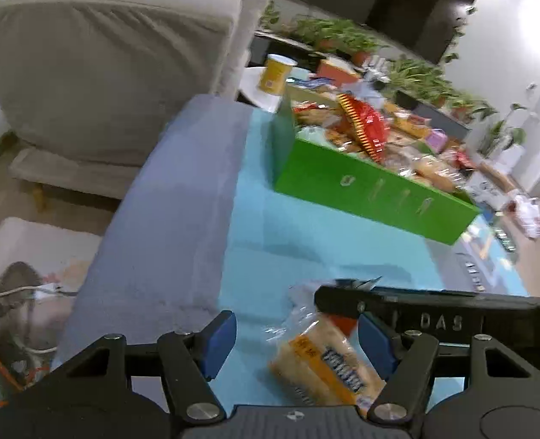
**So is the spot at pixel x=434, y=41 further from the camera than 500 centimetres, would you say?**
no

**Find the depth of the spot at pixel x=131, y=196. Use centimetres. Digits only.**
27.7

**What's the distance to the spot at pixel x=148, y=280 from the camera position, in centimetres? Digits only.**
21.7

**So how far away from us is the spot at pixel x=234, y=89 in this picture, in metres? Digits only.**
0.797

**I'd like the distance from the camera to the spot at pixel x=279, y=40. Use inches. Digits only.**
83.6

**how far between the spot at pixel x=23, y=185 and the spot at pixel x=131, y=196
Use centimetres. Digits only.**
93.5

